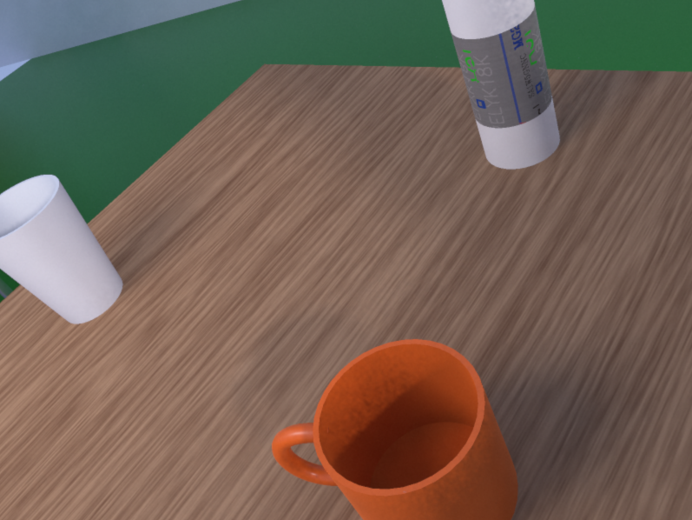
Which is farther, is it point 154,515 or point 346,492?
point 154,515

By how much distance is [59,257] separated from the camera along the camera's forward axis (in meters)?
0.544

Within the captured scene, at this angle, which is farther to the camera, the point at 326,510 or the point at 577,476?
the point at 326,510

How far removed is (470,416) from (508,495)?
0.050 m

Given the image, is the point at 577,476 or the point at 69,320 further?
the point at 69,320

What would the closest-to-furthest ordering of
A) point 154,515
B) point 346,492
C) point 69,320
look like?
point 346,492
point 154,515
point 69,320

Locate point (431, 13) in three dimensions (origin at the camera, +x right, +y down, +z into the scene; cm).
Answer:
(33.9, -98.1, 264.5)

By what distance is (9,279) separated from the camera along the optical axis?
235.6cm

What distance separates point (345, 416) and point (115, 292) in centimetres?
33.2

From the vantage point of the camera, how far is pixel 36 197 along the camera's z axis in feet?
1.919

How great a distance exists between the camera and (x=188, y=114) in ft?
9.223

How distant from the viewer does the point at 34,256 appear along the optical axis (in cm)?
53.2

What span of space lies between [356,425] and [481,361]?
3.82 inches

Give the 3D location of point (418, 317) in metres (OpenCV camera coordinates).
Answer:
(0.050, 0.039, 0.452)

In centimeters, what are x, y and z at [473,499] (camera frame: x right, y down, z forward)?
(5.7, 10.8, 29.9)

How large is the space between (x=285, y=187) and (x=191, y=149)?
7.41 inches

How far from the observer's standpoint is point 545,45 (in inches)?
84.85

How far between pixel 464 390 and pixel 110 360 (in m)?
0.322

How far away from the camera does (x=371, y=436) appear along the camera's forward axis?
1.211 feet

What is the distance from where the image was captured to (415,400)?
0.370 m

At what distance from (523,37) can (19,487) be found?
47.7 cm

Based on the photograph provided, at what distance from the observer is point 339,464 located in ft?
1.088

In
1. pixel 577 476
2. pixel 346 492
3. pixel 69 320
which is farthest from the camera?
pixel 69 320
